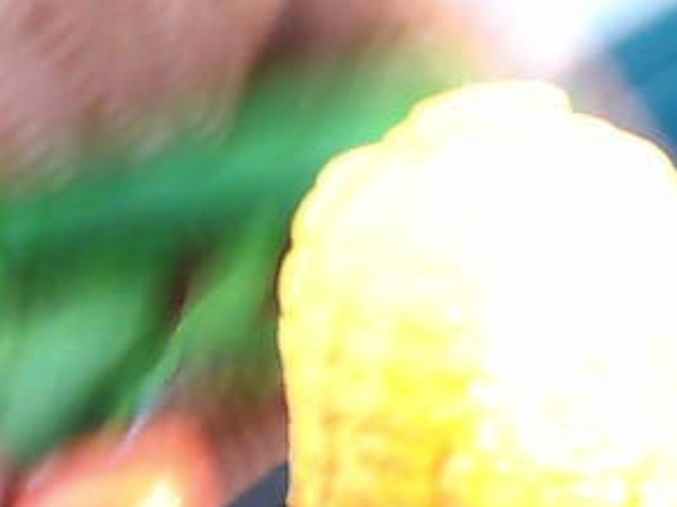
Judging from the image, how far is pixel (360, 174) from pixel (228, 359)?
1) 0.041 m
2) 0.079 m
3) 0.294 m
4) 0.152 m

4)

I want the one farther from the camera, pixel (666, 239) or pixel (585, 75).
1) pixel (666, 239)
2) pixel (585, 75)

2)

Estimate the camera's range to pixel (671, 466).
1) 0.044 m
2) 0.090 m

2)

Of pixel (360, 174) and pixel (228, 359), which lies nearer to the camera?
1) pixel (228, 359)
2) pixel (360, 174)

2)

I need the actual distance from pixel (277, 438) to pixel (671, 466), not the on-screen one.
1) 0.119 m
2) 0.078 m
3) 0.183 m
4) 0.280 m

3)

